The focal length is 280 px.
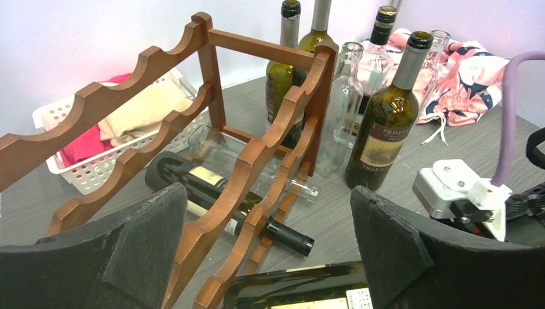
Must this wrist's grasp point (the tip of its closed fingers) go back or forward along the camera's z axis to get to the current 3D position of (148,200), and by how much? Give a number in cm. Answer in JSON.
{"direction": "back", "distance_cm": 3.5}

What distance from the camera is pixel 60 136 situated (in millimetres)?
292

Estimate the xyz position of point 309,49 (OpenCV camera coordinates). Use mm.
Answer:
(69, -198, 512)

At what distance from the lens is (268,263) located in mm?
439

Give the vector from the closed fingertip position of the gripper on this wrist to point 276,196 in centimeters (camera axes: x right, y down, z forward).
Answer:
(0.7, 3.5, 21.9)

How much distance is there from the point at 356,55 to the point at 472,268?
0.374 meters

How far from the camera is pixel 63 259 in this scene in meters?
0.061

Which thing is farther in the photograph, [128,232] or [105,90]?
[105,90]

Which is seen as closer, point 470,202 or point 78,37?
point 470,202

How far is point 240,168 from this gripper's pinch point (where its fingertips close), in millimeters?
94

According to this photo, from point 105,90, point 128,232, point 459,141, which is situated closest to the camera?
point 128,232

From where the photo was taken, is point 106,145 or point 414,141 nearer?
point 106,145

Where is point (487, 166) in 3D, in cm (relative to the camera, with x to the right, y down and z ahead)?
(45.4, 2.1, 58.0)

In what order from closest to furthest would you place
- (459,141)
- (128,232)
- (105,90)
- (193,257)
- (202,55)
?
(128,232)
(193,257)
(105,90)
(202,55)
(459,141)

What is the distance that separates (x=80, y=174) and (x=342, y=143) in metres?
0.464

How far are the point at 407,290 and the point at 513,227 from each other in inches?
9.19

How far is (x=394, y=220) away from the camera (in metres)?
0.095

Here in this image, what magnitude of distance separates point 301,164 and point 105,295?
45.9cm

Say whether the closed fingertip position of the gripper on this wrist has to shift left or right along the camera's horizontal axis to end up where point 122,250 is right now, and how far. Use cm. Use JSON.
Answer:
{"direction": "left", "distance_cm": 4.4}

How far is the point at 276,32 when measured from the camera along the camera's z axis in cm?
76.4

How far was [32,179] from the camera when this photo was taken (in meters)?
0.539

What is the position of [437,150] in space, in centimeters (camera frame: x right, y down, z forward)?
(36.3, -1.2, 60.7)

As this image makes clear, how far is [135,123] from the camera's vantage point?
1.667 feet

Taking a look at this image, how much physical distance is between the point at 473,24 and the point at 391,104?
58.2 centimetres

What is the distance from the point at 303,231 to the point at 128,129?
361 millimetres

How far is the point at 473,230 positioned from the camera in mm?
232

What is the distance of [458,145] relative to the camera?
0.618 m
